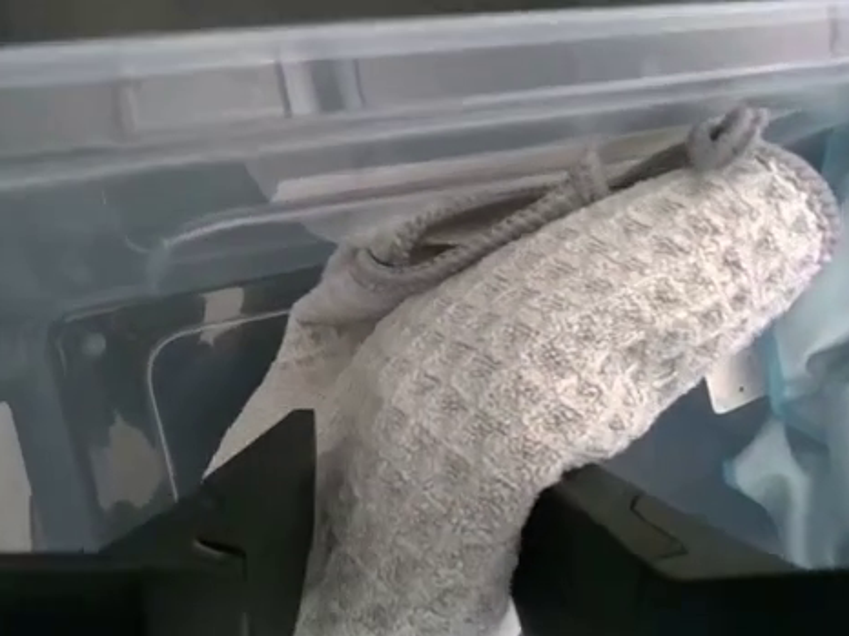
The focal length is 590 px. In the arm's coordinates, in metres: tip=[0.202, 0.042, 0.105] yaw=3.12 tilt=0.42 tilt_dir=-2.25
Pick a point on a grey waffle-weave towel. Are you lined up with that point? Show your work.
Grey waffle-weave towel: at (547, 347)
Where the gripper would land: (408, 431)
Gap right in the picture ~ 0.010 m
Gap up in the picture ~ 0.017 m
Picture right, in the arm's axes = (cos(yaw), sin(yaw)) = (cos(3.12), sin(3.12)) = (-1.000, 0.022)
Picture up, in the arm's axes = (-sin(yaw), cos(yaw)) = (-0.022, -1.000)
Move = gap right * picture right + gap up * picture up = 0.010 * (-1.000, 0.022) + 0.017 * (-0.022, -1.000) = (-0.010, -0.017) m
New position = tip + move = (0.202, 0.042) + (-0.010, -0.017) = (0.192, 0.025) m
Length of the move = sqrt((-0.010)**2 + (-0.017)**2) = 0.01972 m
Lined up (within 0.02 m)? 0.01972 < 0.02, so yes
